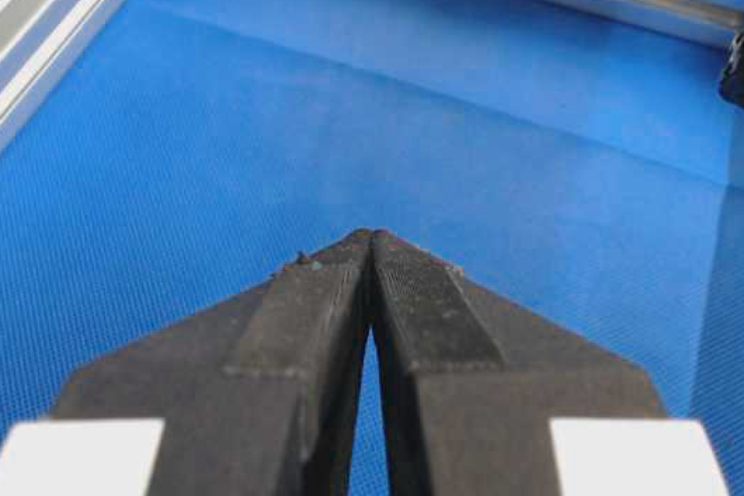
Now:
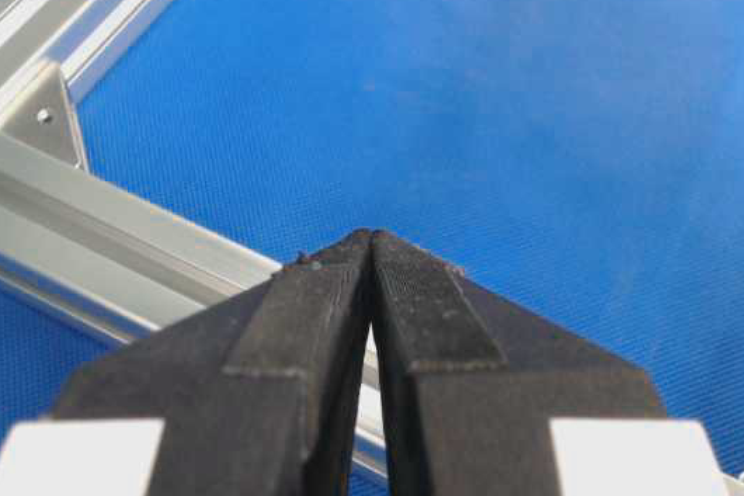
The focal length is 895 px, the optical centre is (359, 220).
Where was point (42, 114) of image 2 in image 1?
out of view
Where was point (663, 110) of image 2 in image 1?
hidden
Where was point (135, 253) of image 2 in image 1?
out of view
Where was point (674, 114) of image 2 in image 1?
hidden
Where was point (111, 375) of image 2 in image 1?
on the gripper
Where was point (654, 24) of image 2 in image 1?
hidden
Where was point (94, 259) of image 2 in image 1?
out of view
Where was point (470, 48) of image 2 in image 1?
hidden
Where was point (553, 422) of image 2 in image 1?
on the gripper
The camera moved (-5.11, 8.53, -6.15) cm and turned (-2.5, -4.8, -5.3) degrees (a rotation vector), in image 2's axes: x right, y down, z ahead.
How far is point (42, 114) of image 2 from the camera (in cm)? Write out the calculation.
Match in image 1: out of view, so can't triangulate
Depth ≈ 25.2 cm
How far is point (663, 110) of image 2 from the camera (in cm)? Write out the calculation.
Match in image 1: hidden, so can't triangulate
Depth ≈ 27.0 cm
